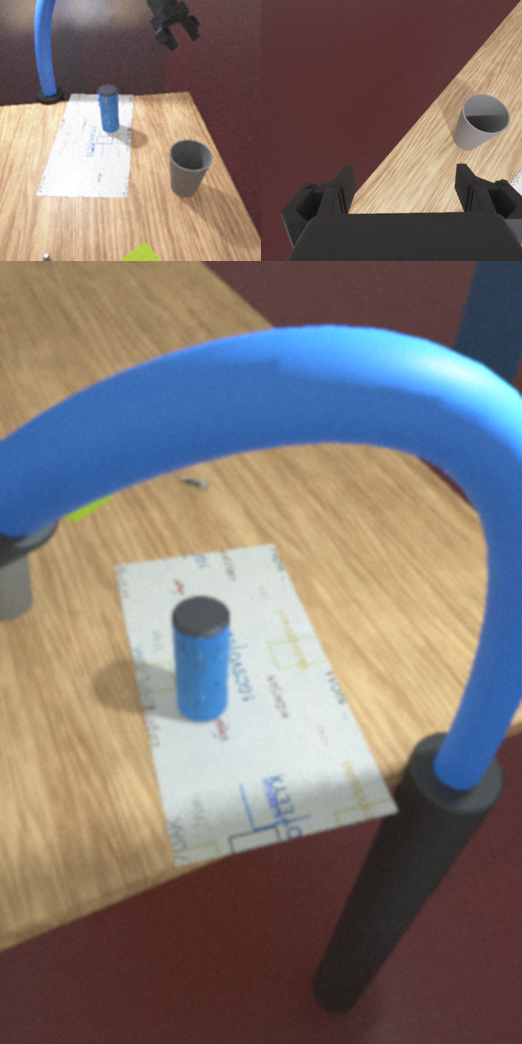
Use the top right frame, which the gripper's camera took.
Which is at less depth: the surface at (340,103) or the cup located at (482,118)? the cup located at (482,118)
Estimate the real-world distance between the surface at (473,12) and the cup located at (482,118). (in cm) about 214.3 centimetres
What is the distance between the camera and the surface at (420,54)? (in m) about 1.664 metres
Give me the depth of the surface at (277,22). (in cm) about 189.7 centimetres
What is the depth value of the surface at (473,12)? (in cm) about 196.6 centimetres
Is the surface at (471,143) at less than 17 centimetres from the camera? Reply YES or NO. NO
